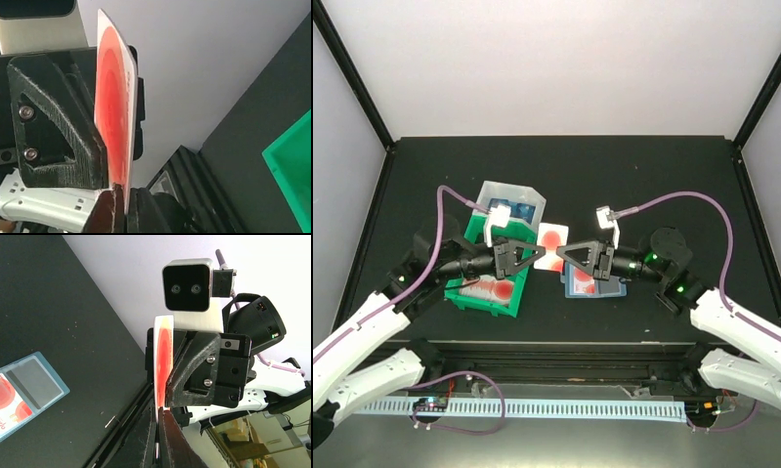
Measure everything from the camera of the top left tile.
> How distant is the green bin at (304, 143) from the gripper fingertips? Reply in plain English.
36.2 centimeters.
